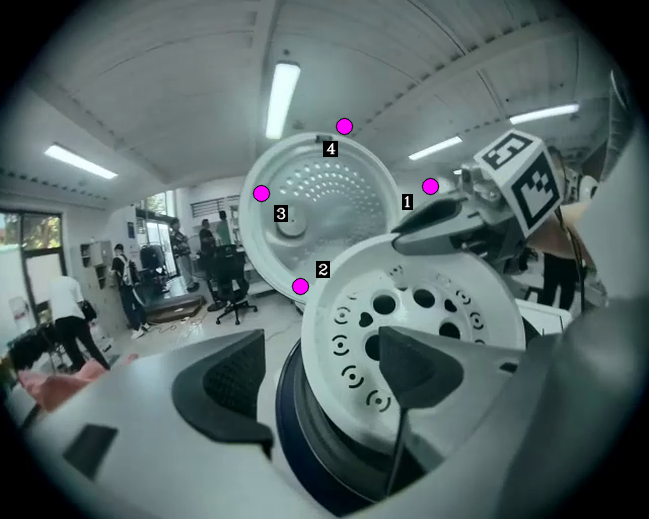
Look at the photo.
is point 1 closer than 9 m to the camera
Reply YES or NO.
YES
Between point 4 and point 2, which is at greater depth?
Point 4
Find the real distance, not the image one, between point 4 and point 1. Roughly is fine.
3.9 m
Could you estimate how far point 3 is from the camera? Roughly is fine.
0.2 m
